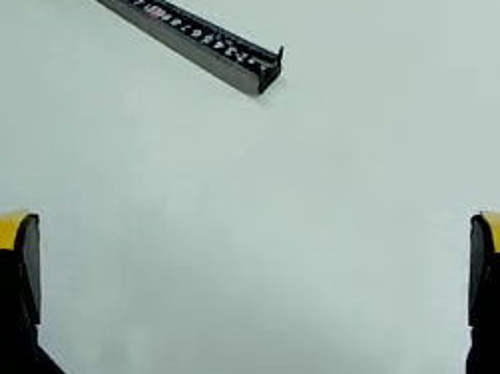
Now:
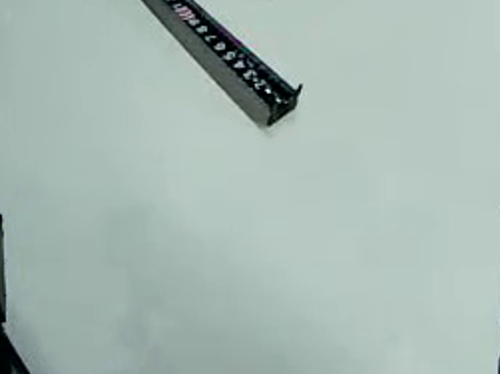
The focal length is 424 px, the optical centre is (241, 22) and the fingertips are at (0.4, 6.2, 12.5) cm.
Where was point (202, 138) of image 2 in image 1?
[198, 118]
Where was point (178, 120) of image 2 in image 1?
[171, 107]
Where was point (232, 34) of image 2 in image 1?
[204, 20]
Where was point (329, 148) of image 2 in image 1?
[321, 103]
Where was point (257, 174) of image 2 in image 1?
[254, 146]
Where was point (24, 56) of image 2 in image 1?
[8, 83]
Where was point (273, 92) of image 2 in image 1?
[257, 61]
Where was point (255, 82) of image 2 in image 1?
[238, 57]
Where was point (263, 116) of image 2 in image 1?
[252, 86]
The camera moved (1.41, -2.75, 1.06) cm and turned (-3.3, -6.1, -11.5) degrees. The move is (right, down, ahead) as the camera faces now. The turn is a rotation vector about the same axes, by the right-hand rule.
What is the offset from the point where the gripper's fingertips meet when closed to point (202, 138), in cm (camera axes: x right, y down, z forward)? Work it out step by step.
Match in image 1: (198, 118)
Lens distortion: small
Without the rotation = (198, 118) rotated by (3.3, 6.1, 11.5) degrees = (228, 86)
Disparity in y = 86 - 138 = -52 px
Pixels from centre = 86 - 22 = 64 px
Depth = (focal length * move down - pixels from centre * move ahead) / disparity = (424 * (-2.75) - 64 * 1.06) / (-52) = (-1166 - 67.84) / (-52) = -1233.84 / (-52) = 23.7 cm
Right of the camera: about -2.2 cm
Down from the camera: about 6.7 cm
From the fingertips = (right, down, depth) - fingertips = (-2.2, 6.7, 23.7) - (0.4, 6.2, 12.5) = (-2.6, 0.5, 11.2) cm
Is that point where the fingertips would close? no
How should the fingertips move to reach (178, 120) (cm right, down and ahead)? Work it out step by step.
Match in image 1: (171, 107)
Lens distortion: small
Without the rotation = (171, 107) rotated by (3.3, 6.1, 11.5) degrees = (204, 70)
Disparity in y = 70 - 120 = -50 px
Pixels from centre = 70 - 22 = 48 px
Depth = (focal length * move down - pixels from centre * move ahead) / disparity = (424 * (-2.75) - 48 * 1.06) / (-50) = (-1166 - 50.88) / (-50) = -1216.88 / (-50) = 24.3 cm
Right of the camera: about -3.7 cm
Down from the camera: about 5.8 cm
From the fingertips = (right, down, depth) - fingertips = (-3.7, 5.8, 24.3) - (0.4, 6.2, 12.5) = (-4.1, -0.4, 11.8) cm
Is that point where the fingertips would close? no
